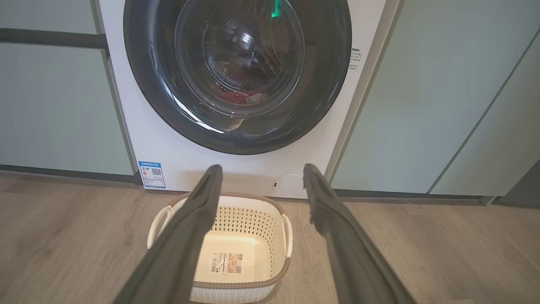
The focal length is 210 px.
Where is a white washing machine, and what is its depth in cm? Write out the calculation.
Position in the image: (237, 70)
Endpoints: (119, 99), (351, 99)
Size in pixels = 351 - 119 = 232 px
True size ≈ 61.6 cm
Depth = focal length · true size / size in pixels = 210 · 61.6 / 232 = 55.8 cm
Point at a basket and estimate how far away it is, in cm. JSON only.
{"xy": [248, 239], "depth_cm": 63.0}
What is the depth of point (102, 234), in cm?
60.2
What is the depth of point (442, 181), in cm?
78.7
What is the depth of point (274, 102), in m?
0.56
